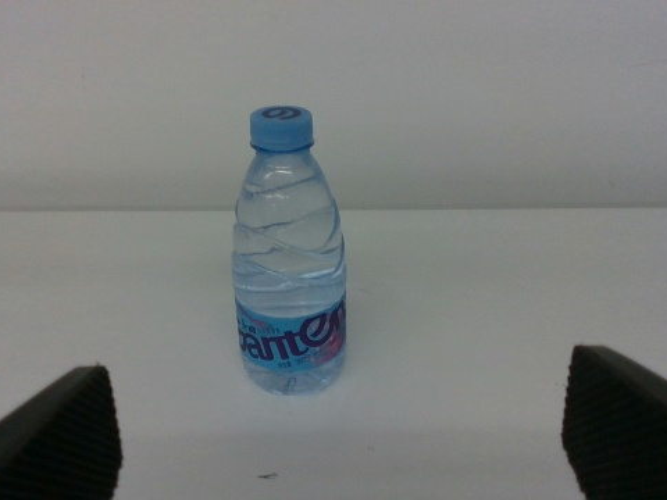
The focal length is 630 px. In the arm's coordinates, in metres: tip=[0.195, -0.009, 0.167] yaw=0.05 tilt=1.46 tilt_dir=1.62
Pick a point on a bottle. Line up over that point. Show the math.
Bottle: at (289, 275)
Where the gripper would land: below the image
Offset right in the image ≈ -0.021 m
Offset up in the image ≈ 0.188 m
Image right, in the arm's axes = (cos(yaw), sin(yaw)) = (cos(0.05), sin(0.05)) = (0.999, 0.050)
Image up, in the arm's axes = (-sin(yaw), cos(yaw)) = (-0.050, 0.999)
Move = offset right × image right + offset up × image up = -0.021 × (0.999, 0.050) + 0.188 × (-0.050, 0.999) = (-0.030, 0.187) m
Target = tip + move = (0.195, -0.009) + (-0.030, 0.187) = (0.165, 0.178) m
Length of the move = √((-0.030)² + 0.187²) = 0.189 m
Lined up already (within 0.02 m)? 0.189 ≥ 0.02, so no
